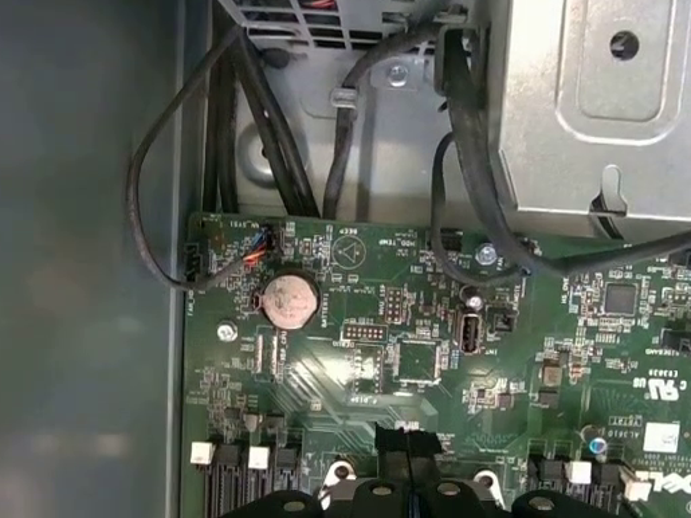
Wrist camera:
The estimated distance from the metal drive cage near (619,69) to the coin battery near (286,299) is 13.1 cm.
In this photo, of the metal drive cage and the coin battery, the more distant one is the coin battery.
The coin battery measures 2.1 cm across.
